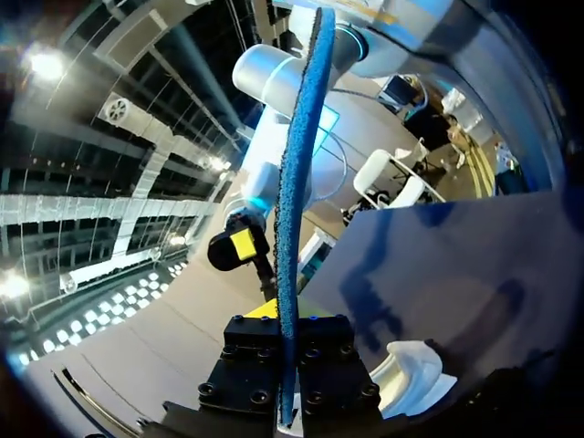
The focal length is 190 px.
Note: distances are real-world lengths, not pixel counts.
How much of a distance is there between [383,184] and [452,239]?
75.53 inches

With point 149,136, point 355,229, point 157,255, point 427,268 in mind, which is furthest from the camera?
point 157,255

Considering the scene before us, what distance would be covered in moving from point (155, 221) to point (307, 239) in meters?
6.421

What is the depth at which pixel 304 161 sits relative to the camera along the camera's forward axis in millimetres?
58

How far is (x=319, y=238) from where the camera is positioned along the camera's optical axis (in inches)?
69.86

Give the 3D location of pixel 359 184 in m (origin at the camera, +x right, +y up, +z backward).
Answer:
(0.582, 0.324, -1.515)

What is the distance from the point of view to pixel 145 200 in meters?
4.906

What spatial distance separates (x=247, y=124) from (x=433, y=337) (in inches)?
300.28

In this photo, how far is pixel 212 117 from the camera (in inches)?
213.94

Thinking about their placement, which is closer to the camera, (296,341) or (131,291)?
(296,341)

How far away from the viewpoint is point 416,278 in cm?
33.3

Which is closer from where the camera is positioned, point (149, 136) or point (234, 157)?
point (149, 136)

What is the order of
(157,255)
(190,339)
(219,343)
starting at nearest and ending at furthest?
(190,339) → (219,343) → (157,255)

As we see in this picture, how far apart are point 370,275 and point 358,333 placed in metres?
0.186

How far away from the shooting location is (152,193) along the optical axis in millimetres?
5306

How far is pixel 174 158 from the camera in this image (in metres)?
5.125

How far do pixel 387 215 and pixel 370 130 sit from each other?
1.914m

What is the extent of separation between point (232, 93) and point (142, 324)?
6703 millimetres

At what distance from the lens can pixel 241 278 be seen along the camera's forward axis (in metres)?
2.591

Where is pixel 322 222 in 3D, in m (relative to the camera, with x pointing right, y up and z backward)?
(0.386, 0.017, -2.284)

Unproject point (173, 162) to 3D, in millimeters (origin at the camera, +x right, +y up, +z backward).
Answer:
(-3783, 1977, -5240)

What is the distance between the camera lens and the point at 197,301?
228.0cm

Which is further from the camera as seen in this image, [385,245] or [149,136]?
[149,136]
